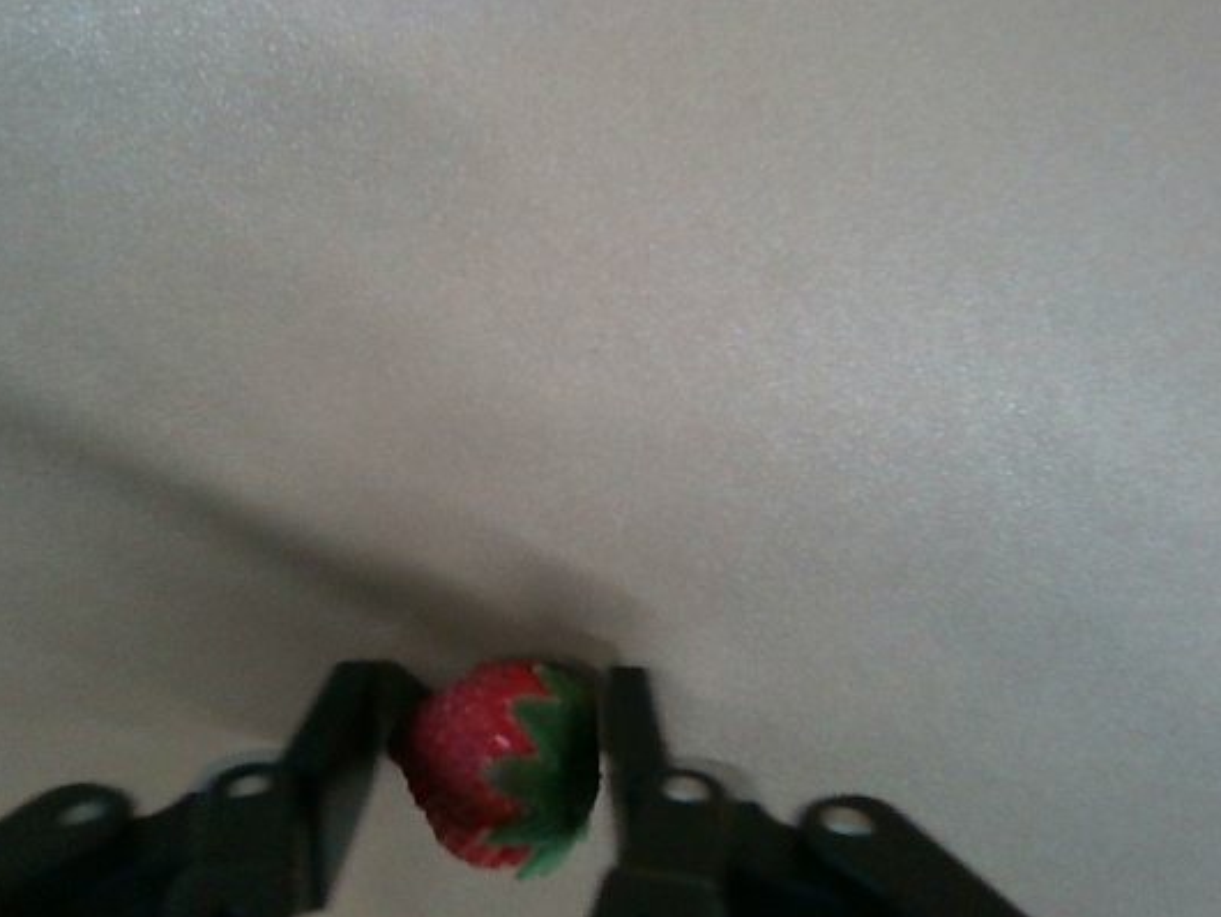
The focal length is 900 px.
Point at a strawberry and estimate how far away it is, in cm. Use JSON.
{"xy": [496, 756], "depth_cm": 13.3}
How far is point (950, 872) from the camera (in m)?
0.10
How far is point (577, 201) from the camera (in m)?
0.14
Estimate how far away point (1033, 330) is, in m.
0.15
